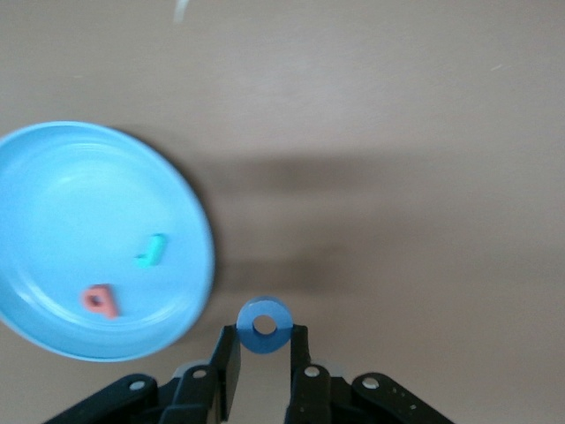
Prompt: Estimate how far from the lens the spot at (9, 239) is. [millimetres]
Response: The depth is 276 millimetres.

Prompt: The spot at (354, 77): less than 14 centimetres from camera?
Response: No.

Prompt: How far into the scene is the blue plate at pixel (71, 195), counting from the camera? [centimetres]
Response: It's about 27.2 centimetres away.

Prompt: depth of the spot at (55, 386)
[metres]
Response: Depth: 0.328 metres.

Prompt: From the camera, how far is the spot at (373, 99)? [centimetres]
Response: Estimated at 25.4 centimetres.

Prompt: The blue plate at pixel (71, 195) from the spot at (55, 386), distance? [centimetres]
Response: Looks like 19.6 centimetres.

